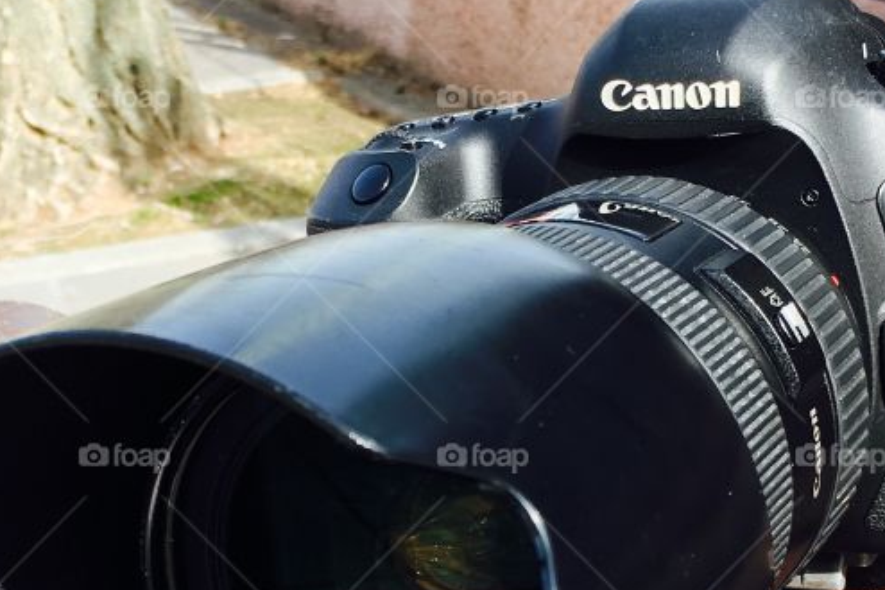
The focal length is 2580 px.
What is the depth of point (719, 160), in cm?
49.2
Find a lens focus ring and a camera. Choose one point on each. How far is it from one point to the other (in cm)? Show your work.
Lens focus ring: pixel (731, 334), depth: about 42.5 cm
Camera: pixel (445, 555), depth: about 40.9 cm
Gap in the image plane: about 5.9 cm
Depth gap = 42.5 - 40.9 = 1.6 cm
Straight-line distance = sqrt(gap in the image plane^2 + depth gap^2) = sqrt(5.9^2 + 1.6^2) = 6.1 cm
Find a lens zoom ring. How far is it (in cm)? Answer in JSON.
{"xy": [801, 293], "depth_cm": 46.2}
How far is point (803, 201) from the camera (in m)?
0.484
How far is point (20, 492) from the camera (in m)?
0.407
